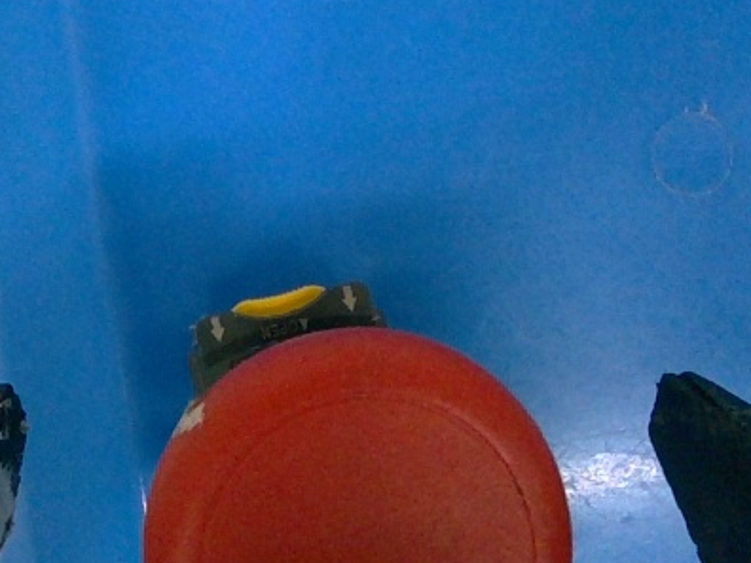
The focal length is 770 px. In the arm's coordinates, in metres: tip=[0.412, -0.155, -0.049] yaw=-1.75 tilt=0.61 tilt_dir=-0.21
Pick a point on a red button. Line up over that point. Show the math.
Red button: at (357, 505)
Going straight down, the gripper lands at: (349, 413)
Error right in the image ≈ -0.001 m
Error up in the image ≈ -0.005 m
Image right, in the arm's axes = (cos(yaw), sin(yaw)) = (cos(-1.75), sin(-1.75)) = (-0.178, -0.984)
Image up, in the arm's axes = (-sin(yaw), cos(yaw)) = (0.984, -0.178)
Move = error right × image right + error up × image up = -0.001 × (-0.178, -0.984) + (-0.005) × (0.984, -0.178) = (-0.005, 0.002) m
Target = tip + move = (0.412, -0.155) + (-0.005, 0.002) = (0.407, -0.153) m
Length of the move = √((-0.005)² + 0.002²) = 0.005 m
Already lined up (within 0.02 m)? 0.005 < 0.02, so yes
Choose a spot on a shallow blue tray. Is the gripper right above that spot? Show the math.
Shallow blue tray: at (414, 48)
Going straight down, the gripper lands at: (349, 413)
Error right in the image ≈ 0.018 m
Error up in the image ≈ 0.061 m
Image right, in the arm's axes = (cos(yaw), sin(yaw)) = (cos(-1.75), sin(-1.75)) = (-0.178, -0.984)
Image up, in the arm's axes = (-sin(yaw), cos(yaw)) = (0.984, -0.178)
Move = error right × image right + error up × image up = 0.018 × (-0.178, -0.984) + 0.061 × (0.984, -0.178) = (0.057, -0.029) m
Target = tip + move = (0.412, -0.155) + (0.057, -0.029) = (0.469, -0.184) m
Length of the move = √(0.057² + (-0.029)²) = 0.064 m
Lined up (within 0.02 m)? 0.064 ≥ 0.02, so no
